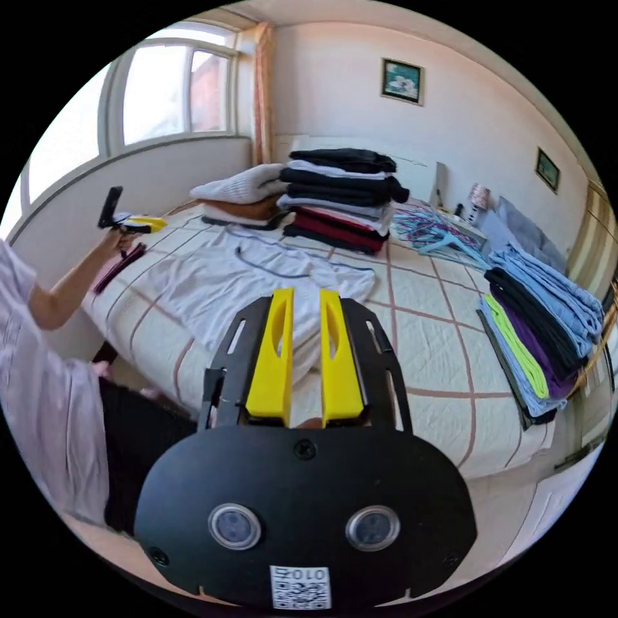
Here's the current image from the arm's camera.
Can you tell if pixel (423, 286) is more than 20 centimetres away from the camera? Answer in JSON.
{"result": true}
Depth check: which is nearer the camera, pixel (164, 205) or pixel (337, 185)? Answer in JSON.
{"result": "pixel (337, 185)"}
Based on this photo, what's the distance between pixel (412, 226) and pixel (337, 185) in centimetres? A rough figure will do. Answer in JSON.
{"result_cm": 55}
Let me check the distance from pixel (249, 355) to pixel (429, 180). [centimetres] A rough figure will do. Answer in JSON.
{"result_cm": 230}
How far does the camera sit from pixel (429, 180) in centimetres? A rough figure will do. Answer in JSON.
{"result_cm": 132}
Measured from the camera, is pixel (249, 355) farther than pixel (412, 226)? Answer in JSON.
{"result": false}
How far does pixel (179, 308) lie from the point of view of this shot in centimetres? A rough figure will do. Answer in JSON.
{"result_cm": 37}
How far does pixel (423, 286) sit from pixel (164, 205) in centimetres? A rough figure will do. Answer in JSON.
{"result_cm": 157}
